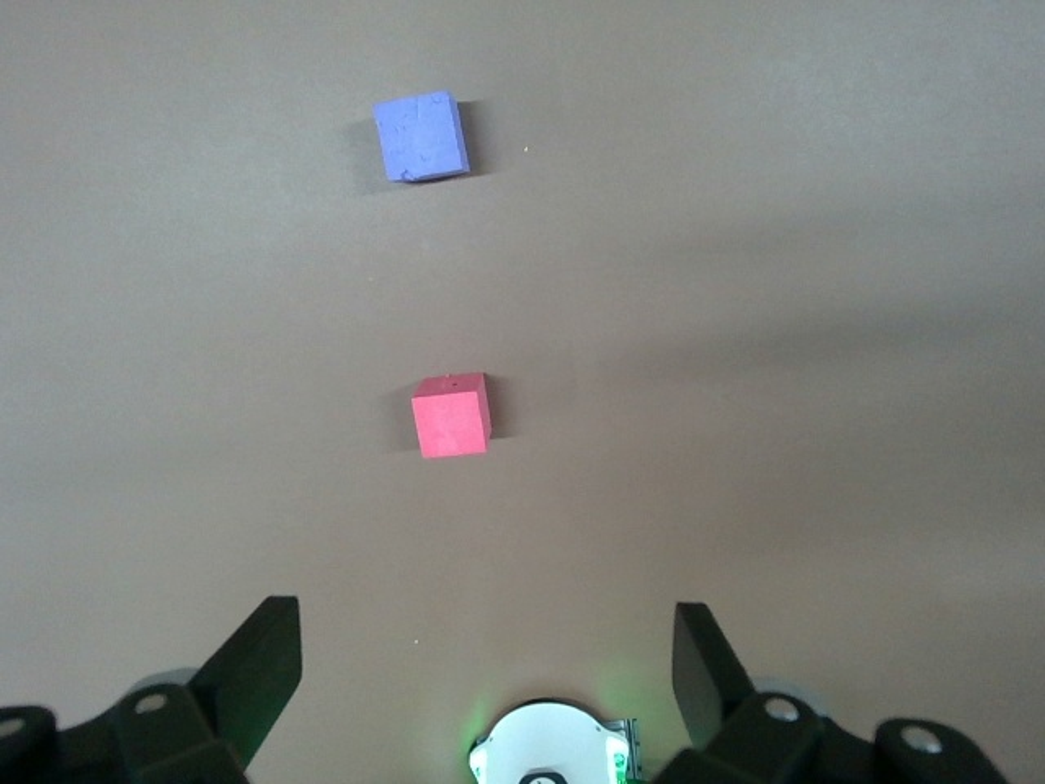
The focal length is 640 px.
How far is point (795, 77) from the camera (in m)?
0.530
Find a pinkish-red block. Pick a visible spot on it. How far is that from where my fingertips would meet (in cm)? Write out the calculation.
Where the fingertips would meet: at (487, 638), depth ≈ 16.4 cm
Pinkish-red block: at (451, 409), depth ≈ 56.5 cm
Ahead = object depth - fingertip depth = 56.5 - 16.4 = 40.1 cm
Right of the fingertips ≈ -5.7 cm
Down from the fingertips ≈ -5.3 cm
Total distance = √(ahead² + right² + down²) = √(40.1² + (-5.7)² + (-5.3)²) = 40.8 cm
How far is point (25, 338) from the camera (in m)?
0.612
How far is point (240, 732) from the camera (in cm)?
12.2
